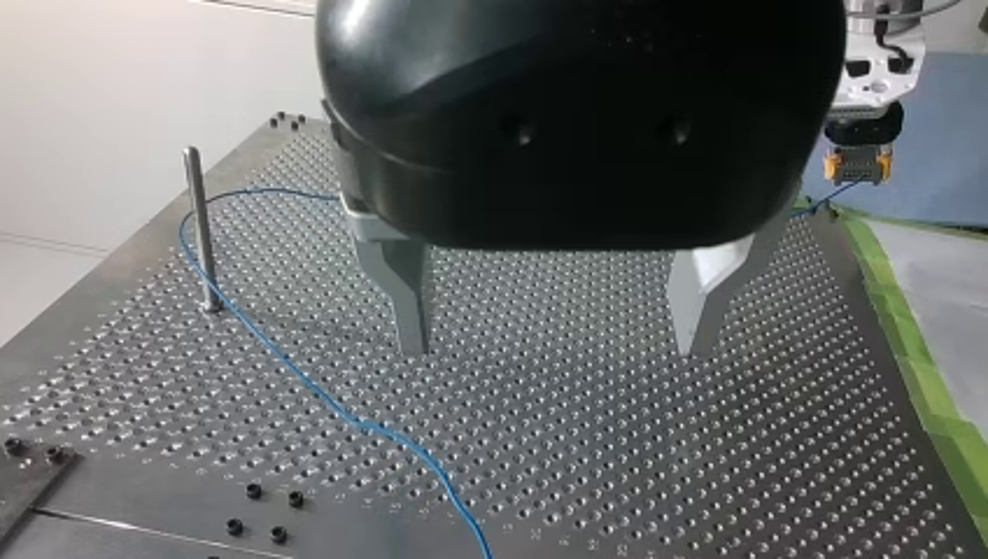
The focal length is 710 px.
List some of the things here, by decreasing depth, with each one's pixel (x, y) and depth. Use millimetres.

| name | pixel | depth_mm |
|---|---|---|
| green tape | [958, 443] | 621 |
| metal post | [192, 159] | 570 |

